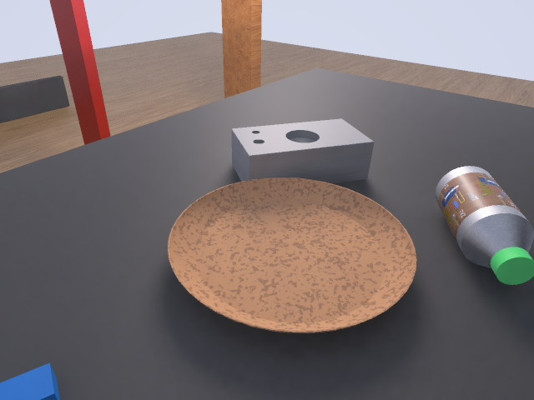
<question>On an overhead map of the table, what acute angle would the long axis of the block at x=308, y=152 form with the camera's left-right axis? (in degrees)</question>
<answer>18°</answer>
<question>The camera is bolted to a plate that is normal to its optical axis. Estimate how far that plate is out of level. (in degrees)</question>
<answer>58°</answer>
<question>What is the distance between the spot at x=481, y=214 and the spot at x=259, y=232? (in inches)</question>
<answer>8.1 inches</answer>
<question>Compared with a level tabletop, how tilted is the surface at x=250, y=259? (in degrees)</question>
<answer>0°</answer>
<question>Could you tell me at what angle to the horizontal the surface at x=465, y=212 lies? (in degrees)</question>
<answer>60°</answer>
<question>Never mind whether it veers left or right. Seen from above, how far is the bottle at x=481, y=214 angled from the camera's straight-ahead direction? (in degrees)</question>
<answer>6°</answer>
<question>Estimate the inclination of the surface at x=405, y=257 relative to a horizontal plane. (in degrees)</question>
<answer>42°</answer>
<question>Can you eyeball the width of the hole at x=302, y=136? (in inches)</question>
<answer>1.7 inches</answer>
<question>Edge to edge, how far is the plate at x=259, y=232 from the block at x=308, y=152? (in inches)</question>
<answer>0.2 inches</answer>
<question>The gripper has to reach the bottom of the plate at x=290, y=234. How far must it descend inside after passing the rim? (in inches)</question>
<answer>0.7 inches</answer>
